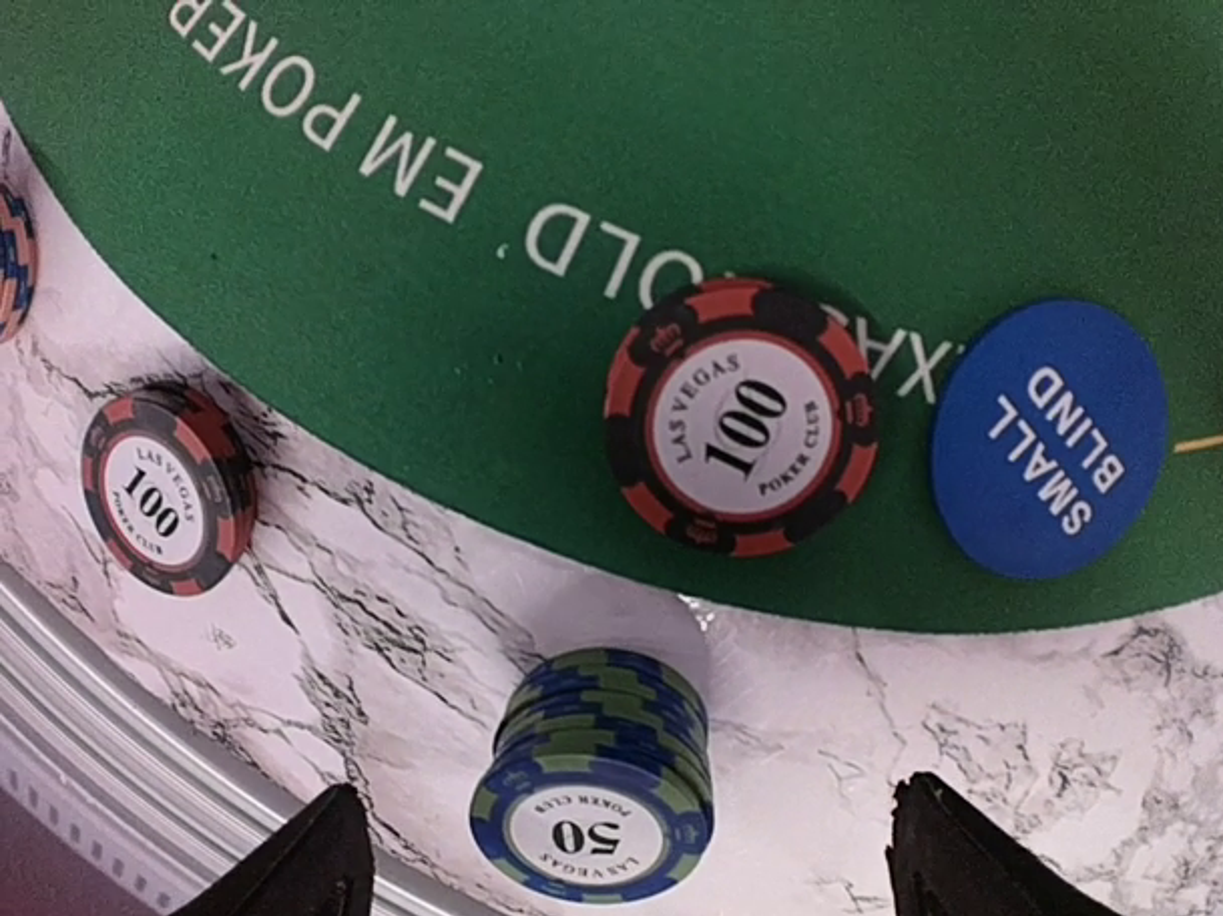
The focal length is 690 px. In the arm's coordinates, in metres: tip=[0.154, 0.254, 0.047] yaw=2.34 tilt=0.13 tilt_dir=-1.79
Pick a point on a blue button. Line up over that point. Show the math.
Blue button: pixel (1051, 436)
Going straight down, the gripper lands at: (636, 798)
Gap right in the picture ≈ 0.068 m
Gap up in the picture ≈ 0.051 m
Picture right, in the arm's axes = (cos(yaw), sin(yaw)) = (cos(2.34), sin(2.34)) = (-0.696, 0.718)
Picture up, in the arm's axes = (-sin(yaw), cos(yaw)) = (-0.718, -0.696)
Move = gap right · picture right + gap up · picture up = 0.068 · (-0.696, 0.718) + 0.051 · (-0.718, -0.696) = (-0.084, 0.013) m
Goal = tip + move = (0.154, 0.254) + (-0.084, 0.013) = (0.070, 0.267) m
Distance to move = √((-0.084)² + 0.013²) = 0.085 m
Lined up before the move (within 0.02 m)? 0.085 ≥ 0.02, so no
